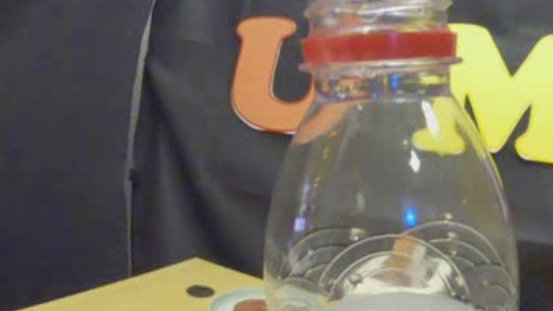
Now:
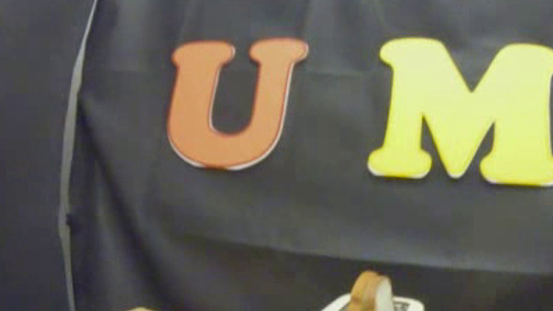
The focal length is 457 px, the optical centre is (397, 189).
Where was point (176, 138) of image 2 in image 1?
[238, 104]
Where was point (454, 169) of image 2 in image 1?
[491, 145]
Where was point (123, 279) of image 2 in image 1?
[181, 231]
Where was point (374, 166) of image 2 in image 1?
[418, 140]
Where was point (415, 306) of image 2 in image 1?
[444, 266]
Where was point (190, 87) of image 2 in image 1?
[252, 58]
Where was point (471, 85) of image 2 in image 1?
[511, 70]
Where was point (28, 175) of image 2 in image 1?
[94, 135]
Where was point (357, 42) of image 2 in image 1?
hidden
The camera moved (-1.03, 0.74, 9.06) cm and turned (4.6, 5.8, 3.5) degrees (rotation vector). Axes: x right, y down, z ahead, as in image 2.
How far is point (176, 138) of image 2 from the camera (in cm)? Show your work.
Same point in image 1: (238, 104)
Lens distortion: too large to triangulate
Depth by eye ≈ 93.5 cm
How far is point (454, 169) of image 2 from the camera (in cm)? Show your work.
Same point in image 1: (491, 145)
Lens distortion: too large to triangulate
Depth by eye ≈ 80.4 cm
